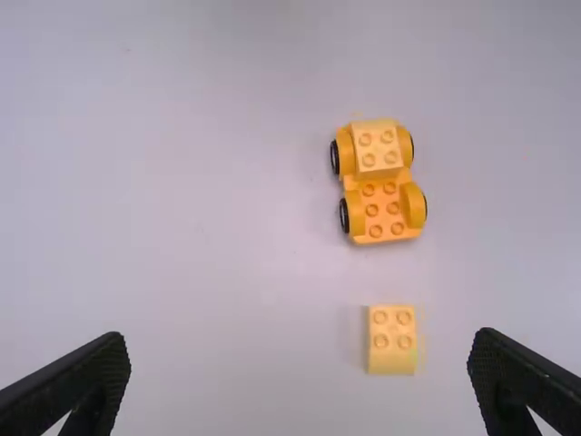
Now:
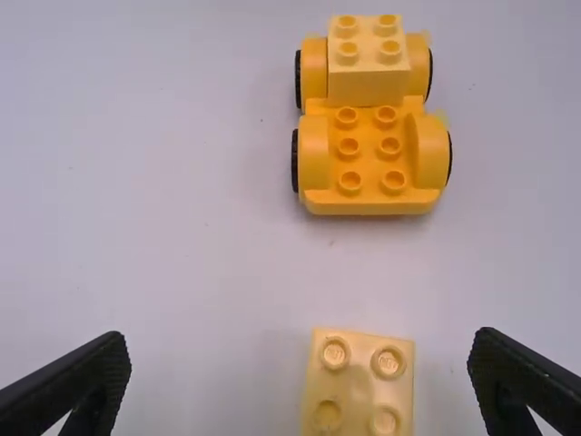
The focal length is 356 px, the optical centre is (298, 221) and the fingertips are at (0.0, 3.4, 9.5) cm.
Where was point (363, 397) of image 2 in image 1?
[395, 333]
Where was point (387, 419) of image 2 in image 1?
[406, 340]
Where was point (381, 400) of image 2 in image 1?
[402, 333]
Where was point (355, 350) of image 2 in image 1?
[389, 314]
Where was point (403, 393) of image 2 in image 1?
[412, 329]
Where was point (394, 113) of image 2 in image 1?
[394, 185]
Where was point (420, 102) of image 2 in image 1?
[408, 171]
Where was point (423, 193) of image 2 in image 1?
[413, 231]
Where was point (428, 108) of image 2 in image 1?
[412, 172]
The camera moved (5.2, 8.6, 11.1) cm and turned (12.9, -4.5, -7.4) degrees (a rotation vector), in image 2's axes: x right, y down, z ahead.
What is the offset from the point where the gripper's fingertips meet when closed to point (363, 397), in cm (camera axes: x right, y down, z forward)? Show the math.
Match in image 1: (395, 333)
Lens distortion: small
Corrected for the turn = (395, 333) rotated by (-12.9, 4.5, 7.4) degrees = (415, 450)
Disparity in y = 450 - 397 = 53 px
Pixels from centre = 450 - 221 = 229 px
Depth = (focal length · move down - pixels from centre · move ahead) / disparity = (356 · 8.6 - 229 · 11.1) / 53 = (3061.6 - 2541.9) / 53 = 519.7 / 53 = 9.8 cm
Right of the camera = (x - centre x) · depth / focal length = (363 - 298) · 9.8 / 356 = 1.8 cm
Down from the camera = (y - centre y) · depth / focal length = (397 - 221) · 9.8 / 356 = 4.8 cm
Offset = (right, down, depth) - fingertips = (1.8, 4.8, 9.8) - (0.0, 3.4, 9.5) = (1.8, 1.4, 0.3) cm
Between the fingers? maybe
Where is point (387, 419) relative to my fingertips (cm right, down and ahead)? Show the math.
Match in image 1: (406, 340)
Lens distortion: small
Corrected for the turn = (406, 340) rotated by (-12.9, 4.5, 7.4) degrees = (428, 461)
Disparity in y = 461 - 419 = 42 px
Pixels from centre = 461 - 221 = 240 px
Depth = (focal length · move down - pixels from centre · move ahead) / disparity = (356 · 8.6 - 240 · 11.1) / 42 = (3061.6 - 2664) / 42 = 397.6 / 42 = 9.5 cm
Right of the camera = (x - centre x) · depth / focal length = (387 - 298) · 9.5 / 356 = 2.4 cm
Down from the camera = (y - centre y) · depth / focal length = (419 - 221) · 9.5 / 356 = 5.3 cm
Offset = (right, down, depth) - fingertips = (2.4, 5.3, 9.5) - (0.0, 3.4, 9.5) = (2.4, 1.9, 0.0) cm
Between the fingers? maybe
